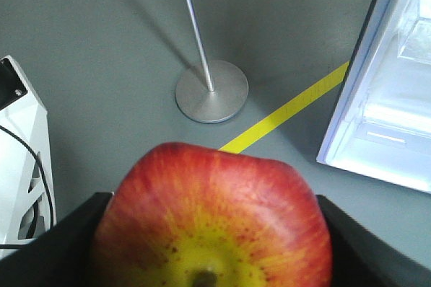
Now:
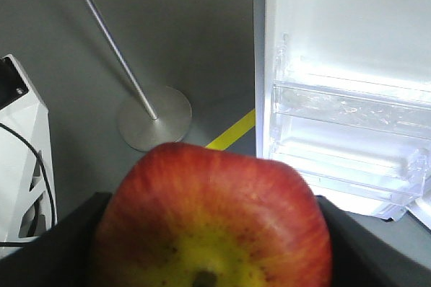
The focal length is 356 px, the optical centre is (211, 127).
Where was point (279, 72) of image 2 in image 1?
[408, 15]
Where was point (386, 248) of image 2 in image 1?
on the gripper
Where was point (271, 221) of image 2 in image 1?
moved
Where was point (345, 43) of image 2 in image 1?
out of view
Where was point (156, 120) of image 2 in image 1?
[213, 92]
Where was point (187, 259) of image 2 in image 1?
moved
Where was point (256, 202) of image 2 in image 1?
moved
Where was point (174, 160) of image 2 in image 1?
moved
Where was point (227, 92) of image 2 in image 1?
[283, 69]
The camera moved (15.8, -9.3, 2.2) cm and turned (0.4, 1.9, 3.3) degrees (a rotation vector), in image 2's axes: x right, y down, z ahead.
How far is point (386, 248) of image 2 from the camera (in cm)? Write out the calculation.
Match in image 1: it moves with the camera, so can't triangulate
Estimated depth ≈ 8.6 cm
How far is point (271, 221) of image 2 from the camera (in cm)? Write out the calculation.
Match in image 1: it moved, so can't triangulate
Estimated depth ≈ 8.9 cm
